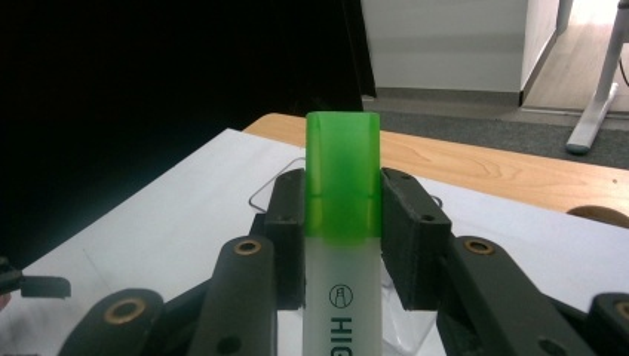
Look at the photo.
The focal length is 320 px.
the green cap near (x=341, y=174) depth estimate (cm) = 9
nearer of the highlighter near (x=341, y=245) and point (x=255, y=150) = highlighter near (x=341, y=245)
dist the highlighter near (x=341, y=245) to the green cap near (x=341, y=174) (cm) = 2
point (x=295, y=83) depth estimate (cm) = 140
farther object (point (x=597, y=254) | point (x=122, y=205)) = point (x=122, y=205)
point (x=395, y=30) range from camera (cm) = 157
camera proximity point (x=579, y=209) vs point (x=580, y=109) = point (x=579, y=209)
